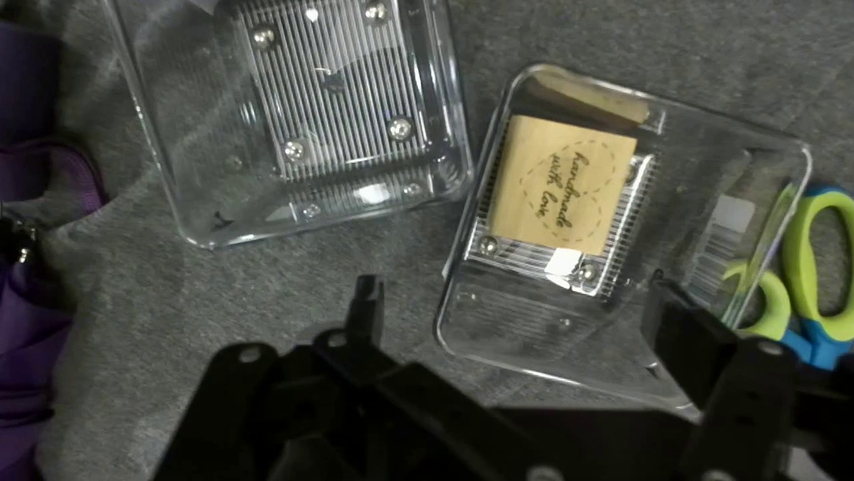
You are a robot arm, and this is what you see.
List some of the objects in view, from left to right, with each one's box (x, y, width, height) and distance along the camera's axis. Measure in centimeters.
clear plastic container: [104, 0, 369, 248], 23.2 cm
clear plastic container: [435, 65, 376, 343], 24.1 cm
wooden stamp block: [489, 116, 147, 139], 21.3 cm
green and blue scissors: [740, 186, 114, 184], 25.4 cm

